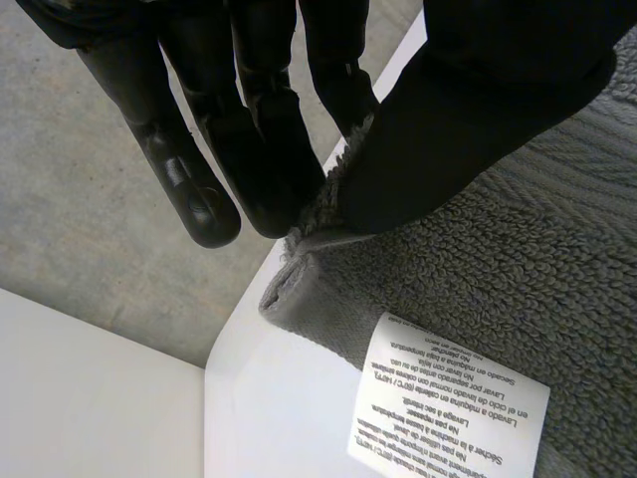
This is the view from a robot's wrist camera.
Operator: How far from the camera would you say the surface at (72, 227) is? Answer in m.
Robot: 0.486 m
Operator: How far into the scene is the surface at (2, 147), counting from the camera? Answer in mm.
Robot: 445 mm
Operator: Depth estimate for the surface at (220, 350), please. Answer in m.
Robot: 0.532 m
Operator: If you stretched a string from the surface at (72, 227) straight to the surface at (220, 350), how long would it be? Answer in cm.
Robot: 24.5 cm
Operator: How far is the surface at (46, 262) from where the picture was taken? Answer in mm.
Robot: 488 mm
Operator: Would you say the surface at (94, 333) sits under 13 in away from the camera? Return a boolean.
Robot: False
